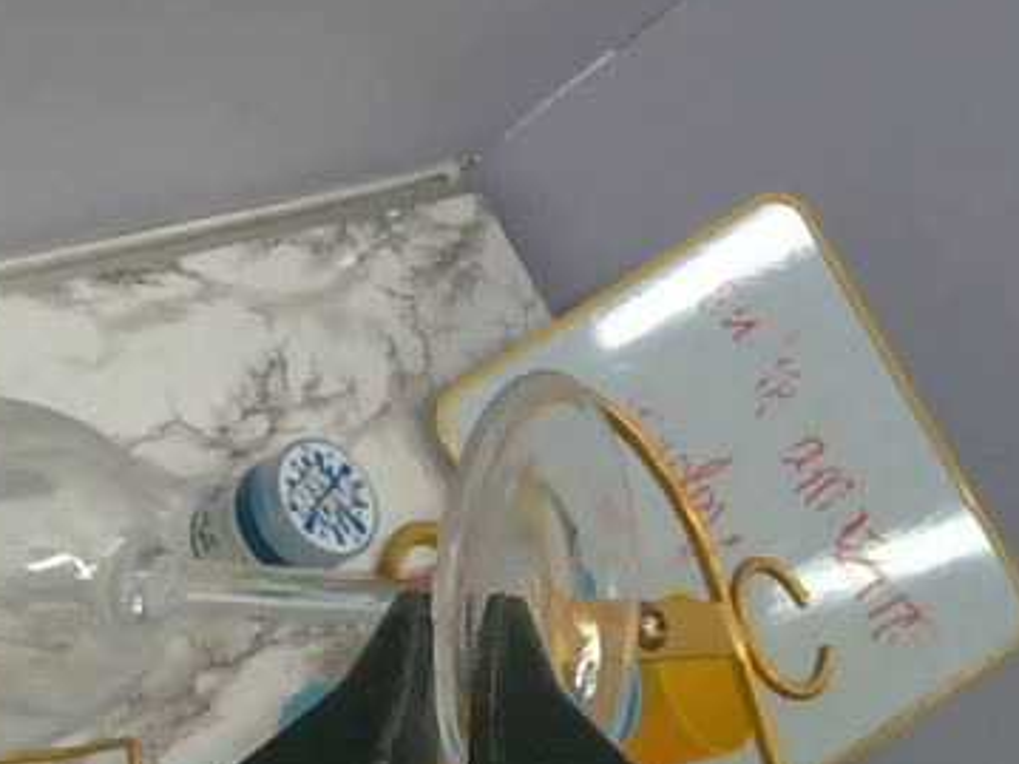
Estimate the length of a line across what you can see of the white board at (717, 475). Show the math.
Real size ≈ 34.8 cm
Edge pixels: (606, 294), (879, 736)
Size in pixels = sqrt((879 - 606)^2 + (736 - 294)^2) = 520 px
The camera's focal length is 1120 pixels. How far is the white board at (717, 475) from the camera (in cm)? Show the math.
Distance from the camera = focal length * real size / size in pixels = 1120 * 34.8 / 520 = 75.0 cm
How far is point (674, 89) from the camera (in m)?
0.856
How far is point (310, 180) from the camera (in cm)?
73.6
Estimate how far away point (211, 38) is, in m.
0.461
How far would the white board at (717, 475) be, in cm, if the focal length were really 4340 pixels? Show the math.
Distance from the camera = focal length * real size / size in pixels = 4340 * 34.8 / 520 = 290.4 cm
